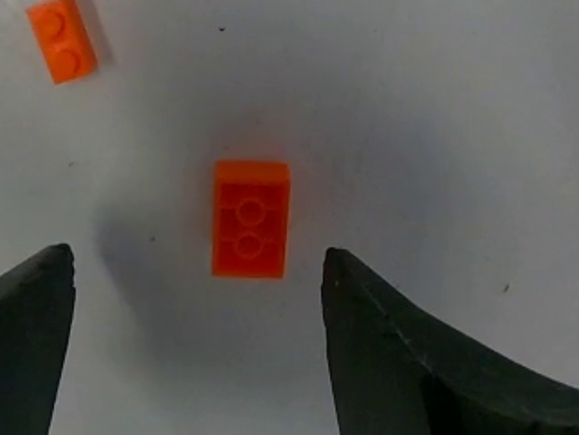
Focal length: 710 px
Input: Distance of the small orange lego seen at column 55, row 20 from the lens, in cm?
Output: 14.0 cm
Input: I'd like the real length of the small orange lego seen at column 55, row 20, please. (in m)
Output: 0.016 m
